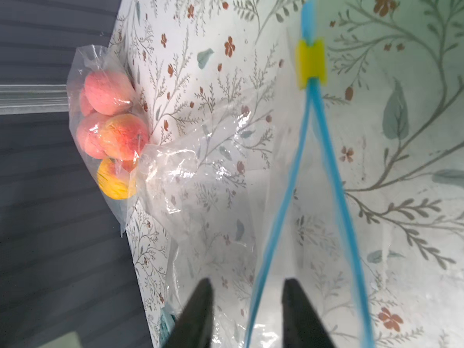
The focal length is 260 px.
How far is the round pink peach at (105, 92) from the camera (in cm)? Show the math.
Actual size ≈ 7.8 cm
Edges: (84, 92), (135, 92)
Size in pixels = 135 - 84 = 51 px
Depth = focal length × actual size / size in pixels = 260 × 7.8 / 51 = 39.8 cm
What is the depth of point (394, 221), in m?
0.160
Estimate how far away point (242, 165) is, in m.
0.263
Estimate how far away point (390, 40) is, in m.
0.150
